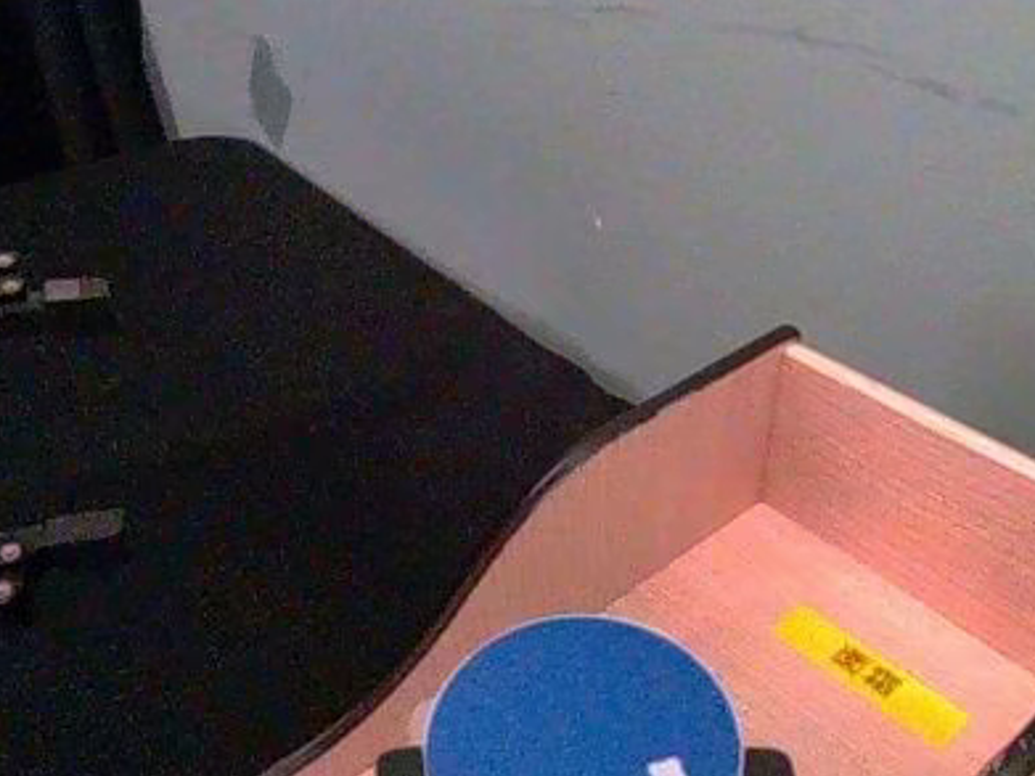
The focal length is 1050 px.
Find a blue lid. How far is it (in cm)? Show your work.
Location: (581, 737)
Edges: (424, 754), (739, 754)
Apparent span = 739 − 424 = 315 px
Physical span ≈ 4.4 cm
Distance from the camera = focal length × physical span / apparent span = 1050 × 4.4 / 315 = 14.7 cm
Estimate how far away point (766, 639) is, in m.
0.264
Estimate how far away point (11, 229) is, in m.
0.653
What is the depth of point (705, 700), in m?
0.151
